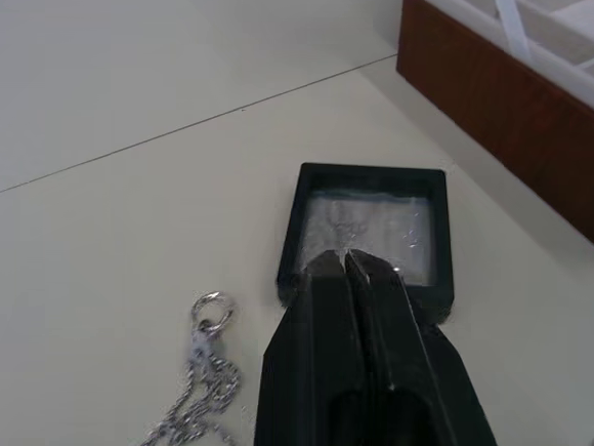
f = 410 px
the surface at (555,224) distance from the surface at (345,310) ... 161mm
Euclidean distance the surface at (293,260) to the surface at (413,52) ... 159mm
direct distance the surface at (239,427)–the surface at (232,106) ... 190mm
